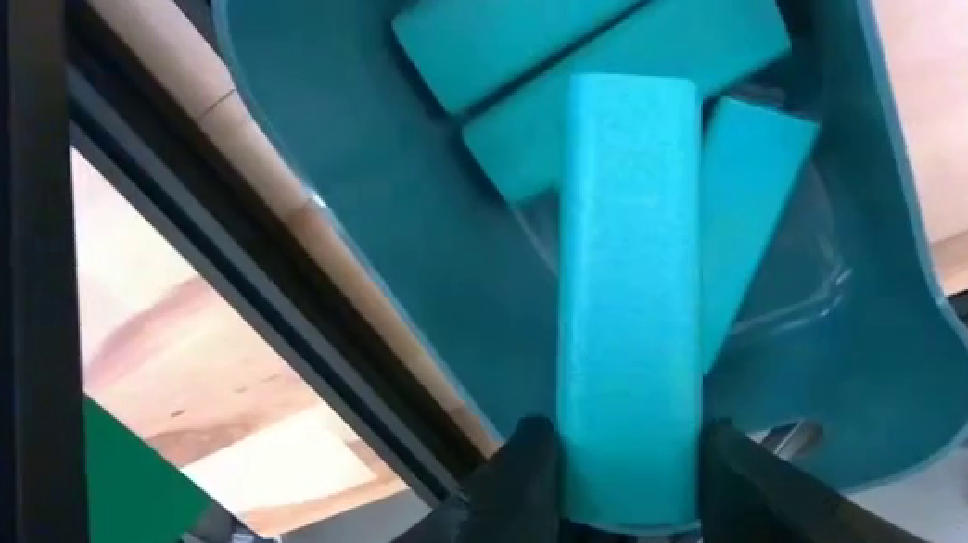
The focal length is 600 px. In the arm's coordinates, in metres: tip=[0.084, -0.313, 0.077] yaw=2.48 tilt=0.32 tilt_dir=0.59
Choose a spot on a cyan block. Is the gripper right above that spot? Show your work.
Cyan block: pixel (629, 278)
Spot straight below the gripper: (630, 444)
Gap right in the image ≈ -0.002 m
Gap up in the image ≈ 0.030 m
Image right, in the arm's axes = (cos(yaw), sin(yaw)) = (cos(2.48), sin(2.48)) = (-0.789, 0.614)
Image up, in the arm's axes = (-sin(yaw), cos(yaw)) = (-0.614, -0.789)
Move = gap right · image right + gap up · image up = -0.002 · (-0.789, 0.614) + 0.030 · (-0.614, -0.789) = (-0.017, -0.025) m
New position = tip + move = (0.084, -0.313) + (-0.017, -0.025) = (0.067, -0.338) m
Length of the move = √((-0.017)² + (-0.025)²) = 0.030 m
Lined up (within 0.02 m)? 0.030 ≥ 0.02, so no
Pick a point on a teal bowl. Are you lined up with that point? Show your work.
Teal bowl: pixel (904, 317)
Spot straight below the gripper: (630, 444)
Gap right in the image ≈ 0.064 m
Gap up in the image ≈ -0.001 m
Image right, in the arm's axes = (cos(yaw), sin(yaw)) = (cos(2.48), sin(2.48)) = (-0.789, 0.614)
Image up, in the arm's axes = (-sin(yaw), cos(yaw)) = (-0.614, -0.789)
Move = gap right · image right + gap up · image up = 0.064 · (-0.789, 0.614) + (-0.001) · (-0.614, -0.789) = (-0.050, 0.040) m
New position = tip + move = (0.084, -0.313) + (-0.050, 0.040) = (0.034, -0.273) m
Length of the move = √((-0.050)² + 0.040²) = 0.064 m
Lined up (within 0.02 m)? 0.064 ≥ 0.02, so no
